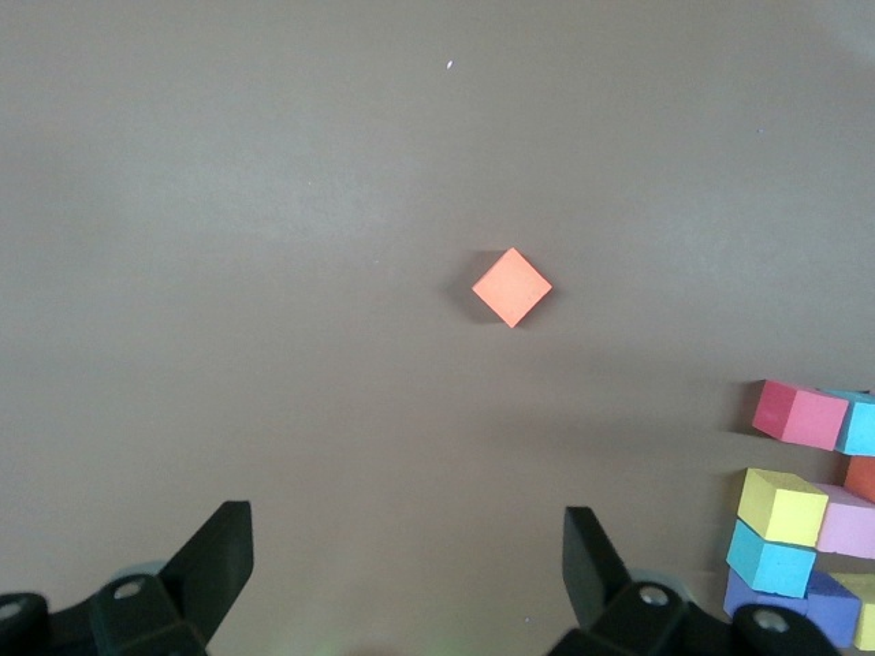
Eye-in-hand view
Operator: Pushing the light blue block at pixel [775, 567] in a straight line until it touches the orange block at pixel [512, 287]: which way does the light blue block at pixel [775, 567] travel in the camera's view, right or left?
Robot: left
Operator: Facing the camera, which way do I nudge the light blue block at pixel [775, 567] so it gets nearer the orange block at pixel [512, 287], my right or left?
Robot: right
